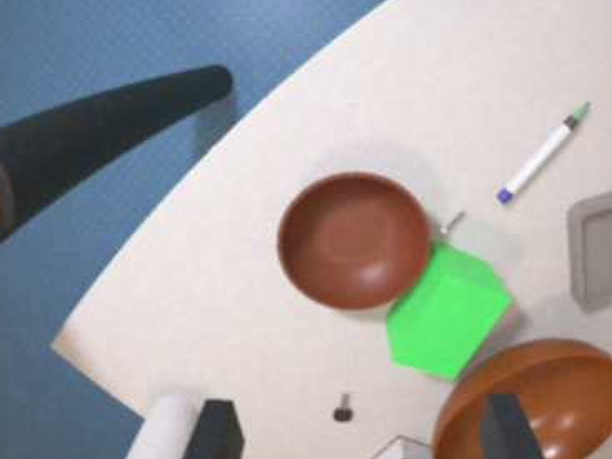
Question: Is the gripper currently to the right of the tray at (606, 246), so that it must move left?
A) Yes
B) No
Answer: B

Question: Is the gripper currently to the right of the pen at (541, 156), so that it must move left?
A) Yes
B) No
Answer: B

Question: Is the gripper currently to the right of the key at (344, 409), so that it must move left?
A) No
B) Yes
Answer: B

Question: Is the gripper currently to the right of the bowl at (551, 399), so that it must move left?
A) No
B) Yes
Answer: A

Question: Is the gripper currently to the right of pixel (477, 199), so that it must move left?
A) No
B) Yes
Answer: A

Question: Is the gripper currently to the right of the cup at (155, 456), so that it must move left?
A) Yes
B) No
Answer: A

